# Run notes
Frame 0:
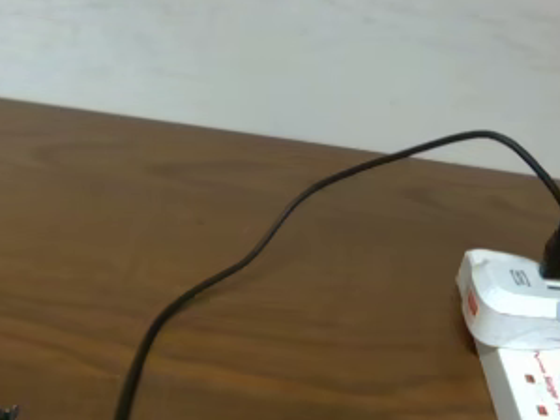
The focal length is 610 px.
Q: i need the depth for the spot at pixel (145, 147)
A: 22.0 inches
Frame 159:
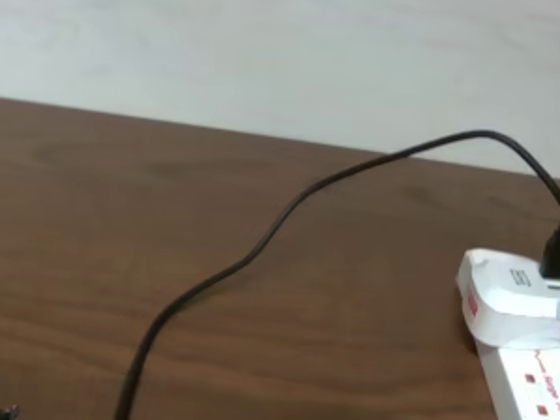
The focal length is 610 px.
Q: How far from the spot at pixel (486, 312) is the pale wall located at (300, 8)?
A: 13.7 inches
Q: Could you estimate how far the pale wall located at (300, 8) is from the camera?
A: 22.3 inches
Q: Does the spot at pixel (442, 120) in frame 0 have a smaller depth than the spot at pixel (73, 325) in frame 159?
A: nope
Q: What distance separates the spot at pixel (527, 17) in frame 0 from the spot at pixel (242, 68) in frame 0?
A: 10.6 inches
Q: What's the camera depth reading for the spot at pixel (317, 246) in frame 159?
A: 17.5 inches
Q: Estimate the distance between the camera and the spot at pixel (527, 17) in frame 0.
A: 21.9 inches
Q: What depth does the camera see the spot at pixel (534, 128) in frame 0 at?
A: 23.8 inches
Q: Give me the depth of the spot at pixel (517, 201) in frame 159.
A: 21.2 inches
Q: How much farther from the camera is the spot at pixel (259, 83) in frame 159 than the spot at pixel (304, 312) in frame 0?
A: 8.8 inches
